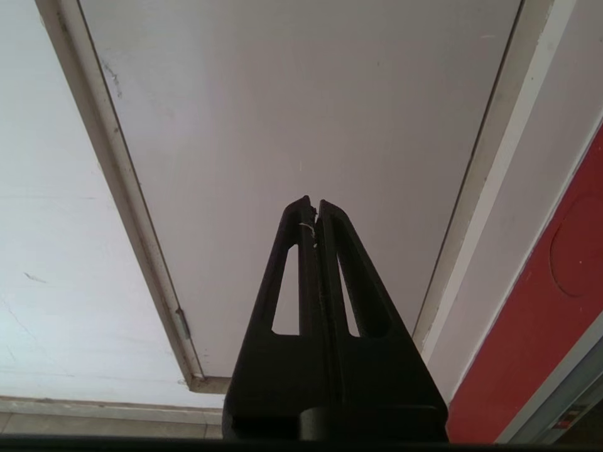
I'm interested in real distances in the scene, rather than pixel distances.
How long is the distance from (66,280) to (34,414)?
71.5cm

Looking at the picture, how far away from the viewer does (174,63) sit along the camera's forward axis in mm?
505

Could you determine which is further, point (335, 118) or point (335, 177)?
point (335, 177)

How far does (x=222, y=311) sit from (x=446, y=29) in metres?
0.653

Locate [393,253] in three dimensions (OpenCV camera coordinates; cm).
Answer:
(16.1, 4.8, 72.4)

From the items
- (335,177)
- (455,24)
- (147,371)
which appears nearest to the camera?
(455,24)

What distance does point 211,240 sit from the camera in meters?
0.713

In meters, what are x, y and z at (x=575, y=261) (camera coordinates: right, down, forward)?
(0.360, 0.047, 0.550)

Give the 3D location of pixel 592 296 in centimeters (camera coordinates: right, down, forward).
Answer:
(35.8, 8.7, 51.6)

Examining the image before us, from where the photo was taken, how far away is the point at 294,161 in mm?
599

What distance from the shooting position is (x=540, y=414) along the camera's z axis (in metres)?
0.639

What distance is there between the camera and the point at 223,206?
66.1 cm

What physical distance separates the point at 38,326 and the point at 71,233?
0.353 m

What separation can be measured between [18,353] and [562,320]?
1.147 m

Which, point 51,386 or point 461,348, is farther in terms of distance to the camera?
point 51,386

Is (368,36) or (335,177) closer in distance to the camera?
(368,36)

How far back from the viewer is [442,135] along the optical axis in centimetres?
56.9

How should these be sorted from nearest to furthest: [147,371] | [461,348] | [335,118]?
[335,118]
[461,348]
[147,371]

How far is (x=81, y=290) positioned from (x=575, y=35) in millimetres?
864

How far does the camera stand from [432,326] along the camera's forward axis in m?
0.847

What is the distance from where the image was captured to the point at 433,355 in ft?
2.875

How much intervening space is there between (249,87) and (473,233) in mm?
416

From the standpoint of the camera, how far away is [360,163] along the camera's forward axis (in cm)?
60.1
